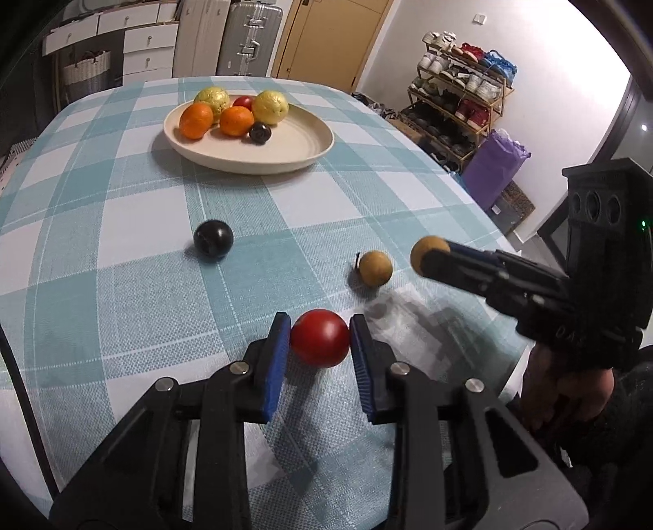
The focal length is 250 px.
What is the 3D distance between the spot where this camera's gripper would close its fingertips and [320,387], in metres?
0.047

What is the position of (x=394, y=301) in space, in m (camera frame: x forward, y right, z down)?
(0.199, 0.061, 0.038)

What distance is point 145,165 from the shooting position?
209 mm

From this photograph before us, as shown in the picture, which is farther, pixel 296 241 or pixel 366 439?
pixel 296 241

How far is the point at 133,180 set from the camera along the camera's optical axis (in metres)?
0.191

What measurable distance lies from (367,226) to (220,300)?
6.22 inches

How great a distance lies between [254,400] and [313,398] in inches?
3.10

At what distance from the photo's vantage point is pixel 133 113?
10.65 inches

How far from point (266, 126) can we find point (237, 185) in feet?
0.328

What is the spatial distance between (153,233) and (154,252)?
20mm

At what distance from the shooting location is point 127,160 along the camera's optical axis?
205 millimetres

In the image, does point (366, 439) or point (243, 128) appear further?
point (243, 128)

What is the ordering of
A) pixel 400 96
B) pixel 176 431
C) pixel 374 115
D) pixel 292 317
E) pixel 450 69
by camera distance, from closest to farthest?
1. pixel 176 431
2. pixel 292 317
3. pixel 374 115
4. pixel 450 69
5. pixel 400 96

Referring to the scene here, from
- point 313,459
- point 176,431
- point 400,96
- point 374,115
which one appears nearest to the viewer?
point 176,431

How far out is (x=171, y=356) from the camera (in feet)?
0.397

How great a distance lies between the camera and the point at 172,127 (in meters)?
0.239

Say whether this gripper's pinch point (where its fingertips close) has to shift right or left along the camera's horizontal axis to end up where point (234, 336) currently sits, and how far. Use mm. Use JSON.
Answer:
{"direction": "left", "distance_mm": 53}

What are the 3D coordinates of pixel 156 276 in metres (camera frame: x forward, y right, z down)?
(0.147, -0.115, 0.015)

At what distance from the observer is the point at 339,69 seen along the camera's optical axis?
2134 millimetres

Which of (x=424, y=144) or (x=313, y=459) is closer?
(x=313, y=459)

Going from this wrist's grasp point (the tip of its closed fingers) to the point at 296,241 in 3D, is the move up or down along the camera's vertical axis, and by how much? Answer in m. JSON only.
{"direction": "up", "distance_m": 0.046}

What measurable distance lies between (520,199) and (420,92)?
1076 mm

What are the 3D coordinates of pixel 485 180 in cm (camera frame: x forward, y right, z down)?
(132.7, 107.4, -48.3)

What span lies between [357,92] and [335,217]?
2788mm

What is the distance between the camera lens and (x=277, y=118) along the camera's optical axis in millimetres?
305

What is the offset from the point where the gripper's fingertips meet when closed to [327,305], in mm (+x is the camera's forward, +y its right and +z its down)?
(48, 5, 2)

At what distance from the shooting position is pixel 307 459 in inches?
4.20
